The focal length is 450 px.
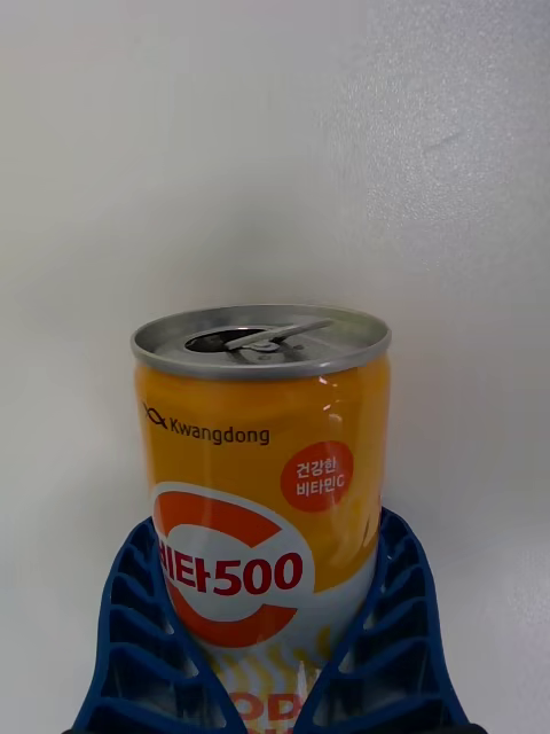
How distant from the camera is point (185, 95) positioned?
11.5 cm

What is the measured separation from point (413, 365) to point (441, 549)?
0.059 metres

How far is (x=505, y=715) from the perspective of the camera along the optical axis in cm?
14.8

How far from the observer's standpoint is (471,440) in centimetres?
12.7

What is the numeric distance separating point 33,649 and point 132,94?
0.213m

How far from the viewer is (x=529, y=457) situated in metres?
0.125

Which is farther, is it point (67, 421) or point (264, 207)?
point (67, 421)

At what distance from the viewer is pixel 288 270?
4.89 inches

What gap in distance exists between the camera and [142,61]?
0.377 ft

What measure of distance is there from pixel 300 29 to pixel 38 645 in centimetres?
23.6

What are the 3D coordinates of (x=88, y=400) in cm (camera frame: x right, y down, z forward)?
(-6.0, 1.0, 14.7)

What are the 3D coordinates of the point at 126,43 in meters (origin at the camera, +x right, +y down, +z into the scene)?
(-0.038, -0.084, 0.114)

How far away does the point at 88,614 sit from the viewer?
0.573 feet

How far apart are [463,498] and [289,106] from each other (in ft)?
0.384

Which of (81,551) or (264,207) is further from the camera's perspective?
(81,551)

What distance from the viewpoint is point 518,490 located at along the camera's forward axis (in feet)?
0.421

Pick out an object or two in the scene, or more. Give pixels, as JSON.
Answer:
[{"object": "can", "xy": [264, 482]}]

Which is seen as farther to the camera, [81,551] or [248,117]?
[81,551]
